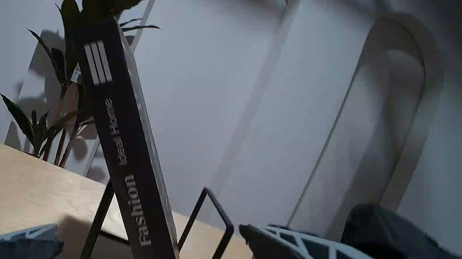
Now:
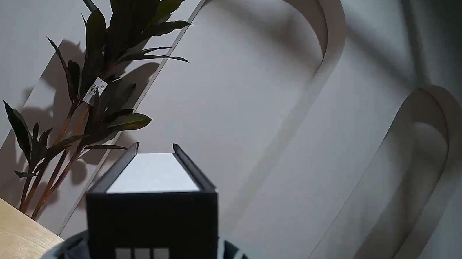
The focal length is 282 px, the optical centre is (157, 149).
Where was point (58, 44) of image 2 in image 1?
[39, 33]
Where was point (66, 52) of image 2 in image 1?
[47, 40]
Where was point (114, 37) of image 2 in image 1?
[88, 18]
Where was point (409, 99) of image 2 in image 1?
[375, 29]
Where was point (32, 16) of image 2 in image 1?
[9, 15]
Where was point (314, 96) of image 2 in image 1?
[282, 41]
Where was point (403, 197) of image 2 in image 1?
[386, 123]
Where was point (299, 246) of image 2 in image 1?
[292, 181]
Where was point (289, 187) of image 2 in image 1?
[273, 129]
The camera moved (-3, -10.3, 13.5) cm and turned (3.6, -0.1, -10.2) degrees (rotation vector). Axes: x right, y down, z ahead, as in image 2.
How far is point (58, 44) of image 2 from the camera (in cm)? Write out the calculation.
Same point in image 1: (39, 33)
Lens distortion: small
Without the rotation = (39, 33) rotated by (-3.6, 0.1, 10.2) degrees = (63, 35)
Parallax in y = 35 - 44 = -9 px, too small to triangulate
Depth by eye ≈ 156.5 cm
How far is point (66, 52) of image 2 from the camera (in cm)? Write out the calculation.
Same point in image 1: (47, 40)
Lens distortion: small
Without the rotation = (47, 40) rotated by (-3.6, 0.1, 10.2) degrees = (69, 43)
Parallax in y = 43 - 52 = -9 px, too small to triangulate
Depth by eye ≈ 140.6 cm
